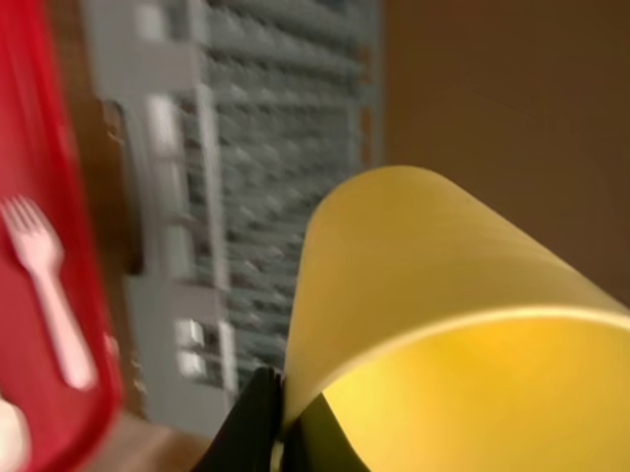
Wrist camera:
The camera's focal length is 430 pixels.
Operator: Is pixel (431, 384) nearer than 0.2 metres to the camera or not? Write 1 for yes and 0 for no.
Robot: 1
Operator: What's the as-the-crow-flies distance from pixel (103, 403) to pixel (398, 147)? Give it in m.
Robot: Approximately 0.579 metres.
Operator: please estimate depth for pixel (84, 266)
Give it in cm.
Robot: Approximately 31.6 centimetres.
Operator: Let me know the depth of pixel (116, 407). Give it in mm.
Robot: Approximately 364 millimetres.
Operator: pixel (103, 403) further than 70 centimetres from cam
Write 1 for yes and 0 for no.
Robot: 0
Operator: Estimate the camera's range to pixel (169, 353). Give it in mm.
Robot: Approximately 379 millimetres.
